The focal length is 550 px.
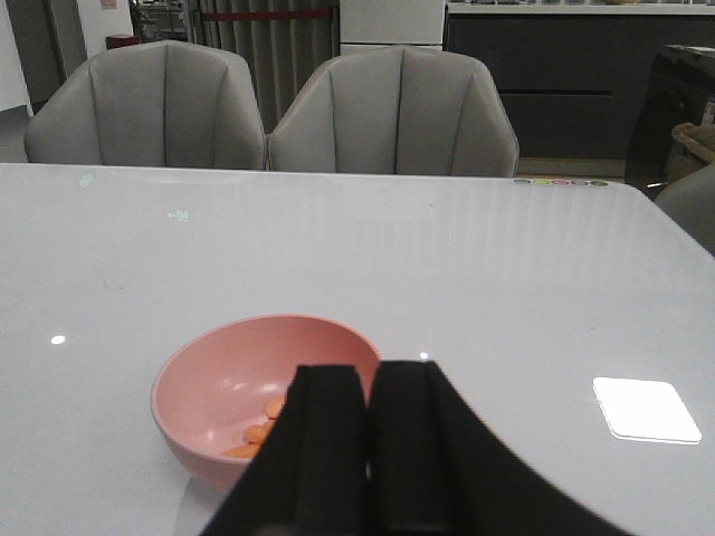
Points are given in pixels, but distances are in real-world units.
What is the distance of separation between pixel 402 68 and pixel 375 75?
0.189 ft

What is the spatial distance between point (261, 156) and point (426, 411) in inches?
40.56

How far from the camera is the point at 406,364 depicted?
11.2cm

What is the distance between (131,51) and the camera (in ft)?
3.84

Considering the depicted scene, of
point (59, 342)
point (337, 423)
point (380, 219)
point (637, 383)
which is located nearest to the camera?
point (337, 423)

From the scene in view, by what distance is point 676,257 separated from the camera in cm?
62.2

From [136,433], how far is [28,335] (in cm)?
17.6

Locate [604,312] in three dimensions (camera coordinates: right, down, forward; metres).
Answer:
(0.235, 0.053, 0.517)

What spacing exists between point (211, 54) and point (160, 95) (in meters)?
0.14

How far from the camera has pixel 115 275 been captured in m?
0.57

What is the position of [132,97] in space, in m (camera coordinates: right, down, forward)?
(-0.467, -0.334, 1.172)

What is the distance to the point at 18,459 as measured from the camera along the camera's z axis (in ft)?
1.15

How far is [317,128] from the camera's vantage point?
111.8 centimetres

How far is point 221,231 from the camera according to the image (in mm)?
680

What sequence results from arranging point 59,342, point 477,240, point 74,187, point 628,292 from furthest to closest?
point 74,187
point 477,240
point 628,292
point 59,342

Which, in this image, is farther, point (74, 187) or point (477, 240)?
point (74, 187)

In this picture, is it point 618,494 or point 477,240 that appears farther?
point 477,240

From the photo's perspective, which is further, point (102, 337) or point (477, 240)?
point (477, 240)

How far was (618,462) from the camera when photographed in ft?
1.16

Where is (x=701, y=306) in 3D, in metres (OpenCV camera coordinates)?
(0.330, 0.048, 0.527)

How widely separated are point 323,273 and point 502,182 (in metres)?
0.40

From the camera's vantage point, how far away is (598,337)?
0.48 metres

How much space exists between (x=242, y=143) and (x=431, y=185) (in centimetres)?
43.7
